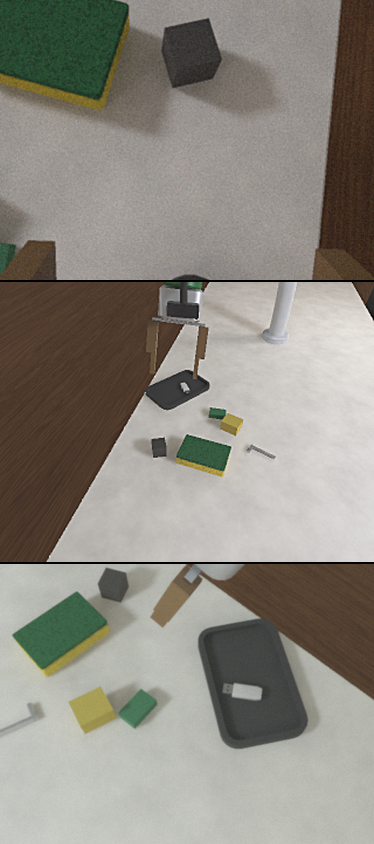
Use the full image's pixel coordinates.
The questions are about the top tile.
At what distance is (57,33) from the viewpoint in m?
0.235

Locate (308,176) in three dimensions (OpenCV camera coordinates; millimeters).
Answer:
(77, 24, 259)

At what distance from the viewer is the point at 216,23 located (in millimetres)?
279

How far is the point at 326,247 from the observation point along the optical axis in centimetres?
106.9

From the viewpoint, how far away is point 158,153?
0.249 metres

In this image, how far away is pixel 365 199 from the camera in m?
1.119

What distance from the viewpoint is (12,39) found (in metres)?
0.230

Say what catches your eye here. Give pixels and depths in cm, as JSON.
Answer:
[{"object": "block", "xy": [191, 53], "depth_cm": 23.9}, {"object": "sponge", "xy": [38, 36], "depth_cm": 23.2}]

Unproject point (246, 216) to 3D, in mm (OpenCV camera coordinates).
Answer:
(37, 48, 246)

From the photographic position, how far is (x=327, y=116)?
10.68 inches

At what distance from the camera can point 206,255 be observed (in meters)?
0.237
